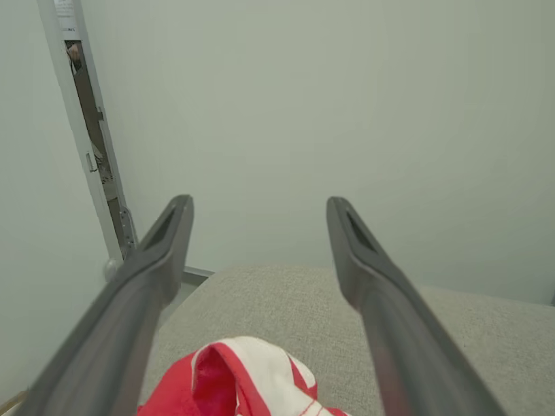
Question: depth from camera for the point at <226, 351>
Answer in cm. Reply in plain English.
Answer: Roughly 16.2 centimeters from the viewpoint.

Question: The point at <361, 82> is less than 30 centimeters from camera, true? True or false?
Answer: false

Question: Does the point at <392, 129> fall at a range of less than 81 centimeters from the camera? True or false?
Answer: true

